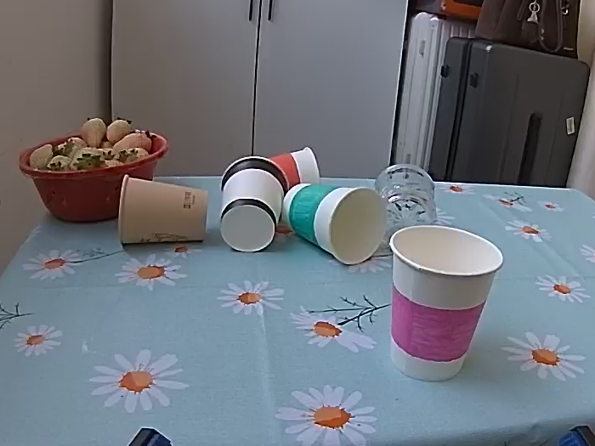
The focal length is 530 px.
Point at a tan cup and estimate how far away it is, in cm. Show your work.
Position in the image: (161, 212)
Edge pixels: (161, 243), (164, 182)
Size in the image = √((164 - 161)² + (243 - 182)²) = 61 px
Actual size ≈ 5.8 cm
Depth = focal length · actual size / size in the image = 530 · 5.8 / 61 = 50.4 cm
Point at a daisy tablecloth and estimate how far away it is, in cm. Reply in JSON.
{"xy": [212, 372], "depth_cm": 34.0}
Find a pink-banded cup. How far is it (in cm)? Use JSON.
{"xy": [439, 302], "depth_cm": 32.0}
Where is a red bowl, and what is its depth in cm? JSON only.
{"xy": [91, 185], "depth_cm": 48.3}
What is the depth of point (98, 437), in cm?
27.1
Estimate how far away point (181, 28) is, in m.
1.482
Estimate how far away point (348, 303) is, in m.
0.438
